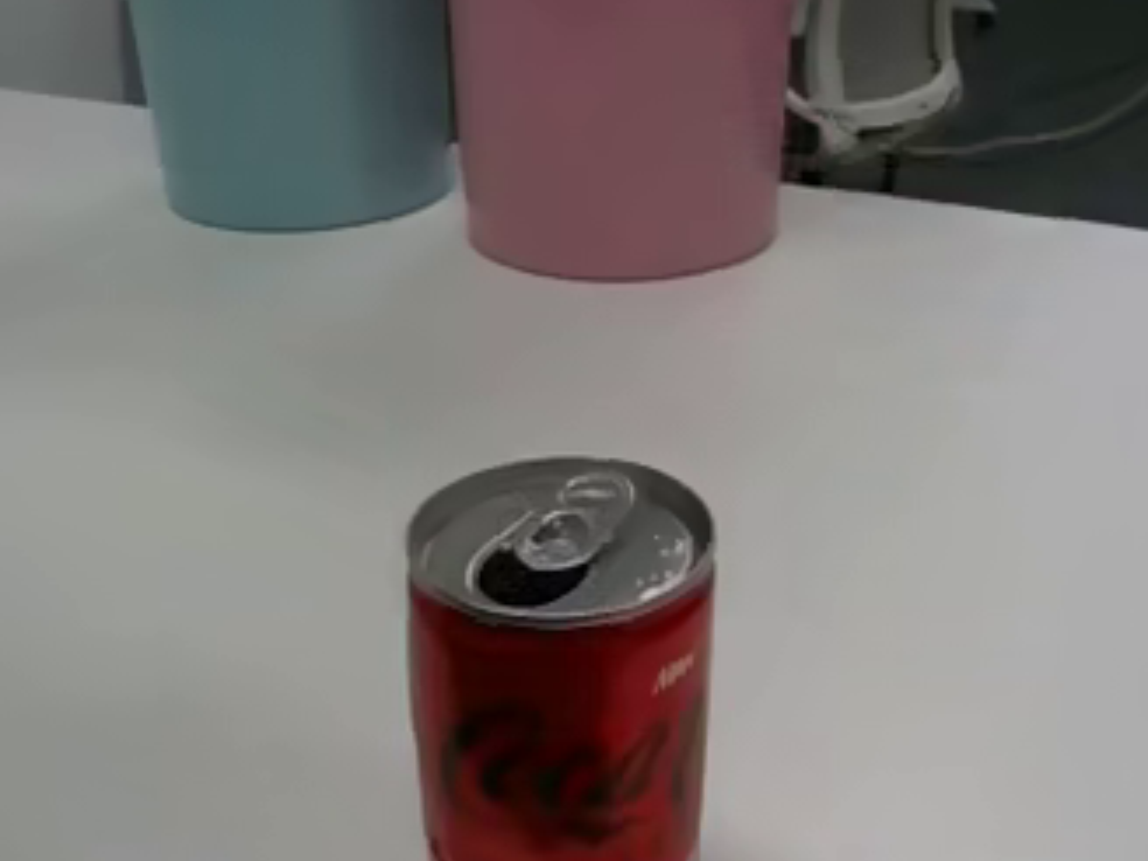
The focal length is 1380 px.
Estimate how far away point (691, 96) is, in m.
0.568
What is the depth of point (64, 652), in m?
0.386
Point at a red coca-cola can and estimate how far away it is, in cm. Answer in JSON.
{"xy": [565, 754], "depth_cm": 22.4}
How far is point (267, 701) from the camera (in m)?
0.365
